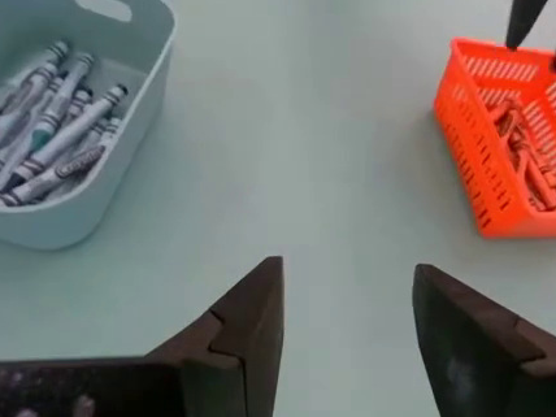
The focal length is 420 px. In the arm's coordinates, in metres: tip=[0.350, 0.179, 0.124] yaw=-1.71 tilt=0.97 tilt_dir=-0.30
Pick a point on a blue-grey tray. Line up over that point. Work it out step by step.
Blue-grey tray: at (24, 117)
Where the gripper would land: (283, 378)
Error right in the picture ~ -0.151 m
Error up in the picture ~ 0.119 m
Picture right, in the arm's axes = (cos(yaw), sin(yaw)) = (cos(-1.71), sin(-1.71)) = (-0.139, -0.990)
Picture up, in the arm's axes = (-sin(yaw), cos(yaw)) = (0.990, -0.139)
Move = error right * picture right + error up * picture up = -0.151 * (-0.139, -0.990) + 0.119 * (0.990, -0.139) = (0.139, 0.133) m
New position = tip + move = (0.350, 0.179) + (0.139, 0.133) = (0.489, 0.312) m
Distance to move = sqrt(0.139**2 + 0.133**2) = 0.192 m
Lined up already (within 0.02 m)? 0.192 >= 0.02, so no
